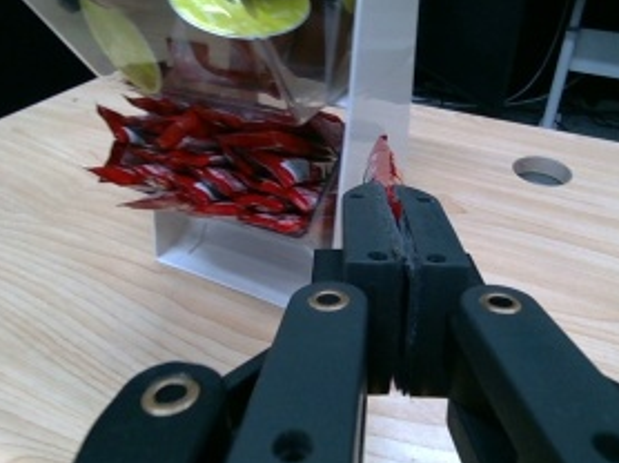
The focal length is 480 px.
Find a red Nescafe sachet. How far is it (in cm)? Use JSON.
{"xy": [217, 161], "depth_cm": 24.6}
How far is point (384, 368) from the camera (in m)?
0.08
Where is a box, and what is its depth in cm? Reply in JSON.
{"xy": [332, 63], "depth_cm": 22.9}
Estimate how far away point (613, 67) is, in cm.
153.8
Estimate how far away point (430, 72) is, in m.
1.79
